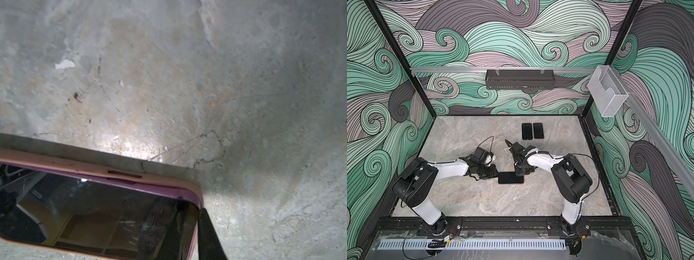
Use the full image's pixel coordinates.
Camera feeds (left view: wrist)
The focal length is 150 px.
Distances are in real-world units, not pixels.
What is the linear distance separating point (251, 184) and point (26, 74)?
0.149 m

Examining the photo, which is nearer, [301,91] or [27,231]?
[301,91]

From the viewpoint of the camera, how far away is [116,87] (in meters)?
0.090

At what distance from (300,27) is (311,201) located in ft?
0.339

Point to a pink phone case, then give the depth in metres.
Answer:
(60, 160), 0.105 metres

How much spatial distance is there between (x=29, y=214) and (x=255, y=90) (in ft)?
0.542

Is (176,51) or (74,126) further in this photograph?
(74,126)

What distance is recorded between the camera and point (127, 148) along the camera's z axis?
10.2 centimetres

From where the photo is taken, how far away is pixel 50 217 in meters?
0.118

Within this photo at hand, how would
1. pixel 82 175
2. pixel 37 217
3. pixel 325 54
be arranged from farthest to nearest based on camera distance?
pixel 37 217, pixel 82 175, pixel 325 54

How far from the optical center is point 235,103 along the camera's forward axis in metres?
0.084

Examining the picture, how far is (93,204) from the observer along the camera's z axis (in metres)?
0.112

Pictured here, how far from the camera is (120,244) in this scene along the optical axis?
0.118 metres

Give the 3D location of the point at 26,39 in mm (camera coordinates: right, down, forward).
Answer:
(-76, -44, 89)

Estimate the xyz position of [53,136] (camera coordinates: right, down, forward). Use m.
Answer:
(-0.075, 0.004, 0.106)

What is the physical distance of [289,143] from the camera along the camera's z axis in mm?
86

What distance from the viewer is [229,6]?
70 millimetres
